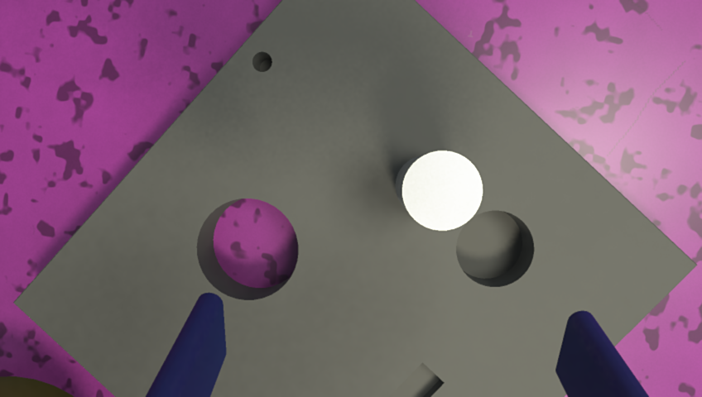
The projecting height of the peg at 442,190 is 4.7 cm.
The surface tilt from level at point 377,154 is 0 deg.
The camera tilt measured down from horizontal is 86 deg.
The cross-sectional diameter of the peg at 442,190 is 2.5 cm.
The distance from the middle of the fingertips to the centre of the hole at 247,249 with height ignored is 5.6 cm.
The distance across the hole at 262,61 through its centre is 0.8 cm.
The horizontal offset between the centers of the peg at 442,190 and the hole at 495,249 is 3.8 cm.
